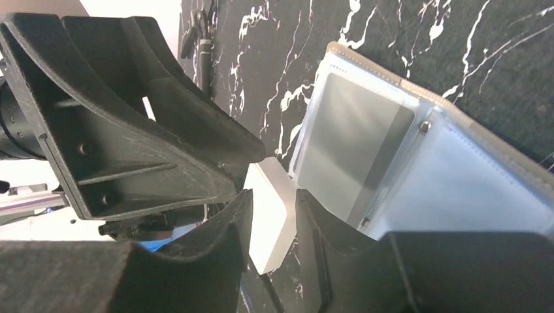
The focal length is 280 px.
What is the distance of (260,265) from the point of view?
27.9 centimetres

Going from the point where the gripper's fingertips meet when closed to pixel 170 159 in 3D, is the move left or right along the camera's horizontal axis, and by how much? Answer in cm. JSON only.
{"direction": "left", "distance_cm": 5.2}

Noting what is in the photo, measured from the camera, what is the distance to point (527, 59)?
104 millimetres

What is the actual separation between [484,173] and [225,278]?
0.12 metres

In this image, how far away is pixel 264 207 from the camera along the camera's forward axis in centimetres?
25.5

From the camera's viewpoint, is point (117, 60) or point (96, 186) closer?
point (96, 186)

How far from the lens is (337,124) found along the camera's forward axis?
0.17m

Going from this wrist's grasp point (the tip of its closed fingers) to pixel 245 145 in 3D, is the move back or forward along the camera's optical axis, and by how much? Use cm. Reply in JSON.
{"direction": "forward", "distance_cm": 3.4}

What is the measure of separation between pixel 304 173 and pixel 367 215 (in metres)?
0.05

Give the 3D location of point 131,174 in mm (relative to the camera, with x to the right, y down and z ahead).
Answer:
(-74, 8, 142)

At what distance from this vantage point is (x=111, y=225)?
0.36 m

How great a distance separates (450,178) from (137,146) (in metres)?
0.15

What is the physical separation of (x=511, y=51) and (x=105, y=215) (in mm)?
198

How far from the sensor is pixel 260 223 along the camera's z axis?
0.876 feet

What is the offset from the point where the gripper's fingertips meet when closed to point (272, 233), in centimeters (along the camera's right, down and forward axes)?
(-0.2, 4.6, 10.0)

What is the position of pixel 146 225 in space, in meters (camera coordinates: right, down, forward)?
(-0.173, 0.087, 0.373)

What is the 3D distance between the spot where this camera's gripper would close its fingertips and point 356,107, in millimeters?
65

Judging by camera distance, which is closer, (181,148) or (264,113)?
(181,148)

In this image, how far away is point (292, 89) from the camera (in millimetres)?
233

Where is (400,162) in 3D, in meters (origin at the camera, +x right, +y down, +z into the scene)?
(0.065, 0.001, 0.150)

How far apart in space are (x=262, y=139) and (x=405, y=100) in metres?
0.17

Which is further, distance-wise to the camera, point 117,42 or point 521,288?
point 117,42

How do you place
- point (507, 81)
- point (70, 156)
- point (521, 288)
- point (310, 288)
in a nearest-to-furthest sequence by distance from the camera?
point (521, 288)
point (310, 288)
point (507, 81)
point (70, 156)

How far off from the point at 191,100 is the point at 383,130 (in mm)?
116

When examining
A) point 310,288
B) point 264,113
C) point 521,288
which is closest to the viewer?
point 521,288

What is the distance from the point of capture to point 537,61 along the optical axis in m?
0.10

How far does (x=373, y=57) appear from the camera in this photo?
0.528ft
